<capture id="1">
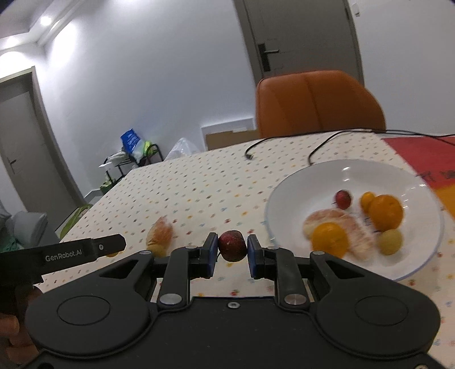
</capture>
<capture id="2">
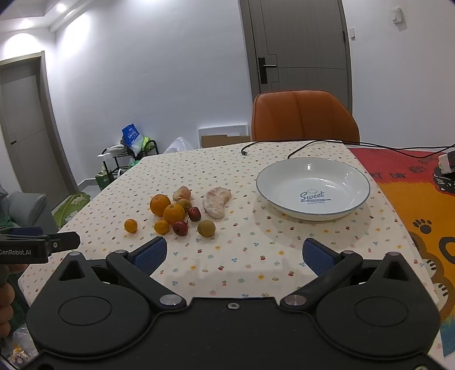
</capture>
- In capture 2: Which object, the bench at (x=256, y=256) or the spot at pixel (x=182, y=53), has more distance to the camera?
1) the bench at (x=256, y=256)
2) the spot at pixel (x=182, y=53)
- 2
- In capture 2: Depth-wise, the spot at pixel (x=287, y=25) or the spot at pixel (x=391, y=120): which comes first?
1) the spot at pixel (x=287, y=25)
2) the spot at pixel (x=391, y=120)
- 2
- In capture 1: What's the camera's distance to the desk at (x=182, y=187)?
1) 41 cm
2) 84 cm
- 1
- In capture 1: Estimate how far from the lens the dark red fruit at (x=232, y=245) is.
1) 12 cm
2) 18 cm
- 1
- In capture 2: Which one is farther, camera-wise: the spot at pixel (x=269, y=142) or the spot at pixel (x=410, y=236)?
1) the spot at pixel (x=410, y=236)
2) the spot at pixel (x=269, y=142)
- 2
